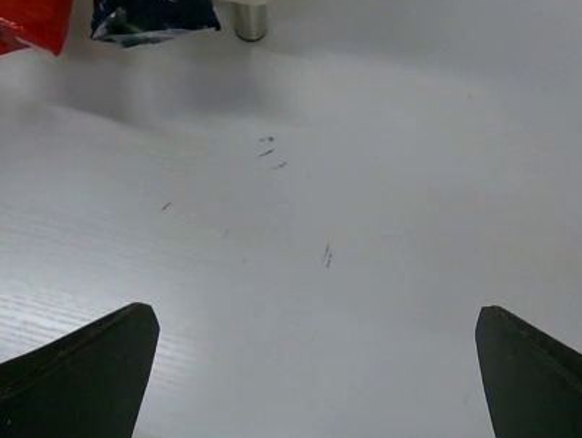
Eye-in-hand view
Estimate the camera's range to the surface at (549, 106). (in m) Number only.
0.436

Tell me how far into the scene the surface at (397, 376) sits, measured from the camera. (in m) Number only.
0.369

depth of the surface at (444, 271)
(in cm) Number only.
39.2

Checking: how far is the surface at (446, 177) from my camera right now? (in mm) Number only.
416

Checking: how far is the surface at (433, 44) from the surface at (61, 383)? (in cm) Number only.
41.9

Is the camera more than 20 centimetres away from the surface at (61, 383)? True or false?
false

